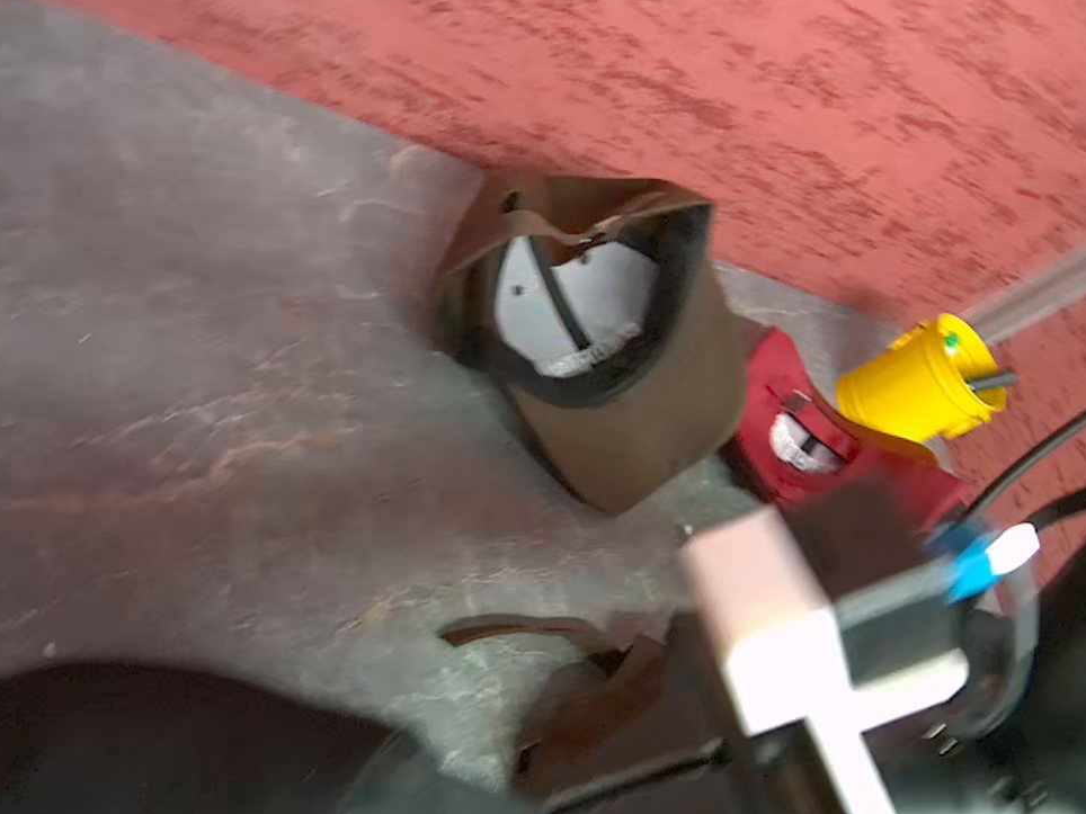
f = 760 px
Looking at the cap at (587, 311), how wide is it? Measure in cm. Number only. 19.0
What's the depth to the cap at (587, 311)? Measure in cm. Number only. 60.1
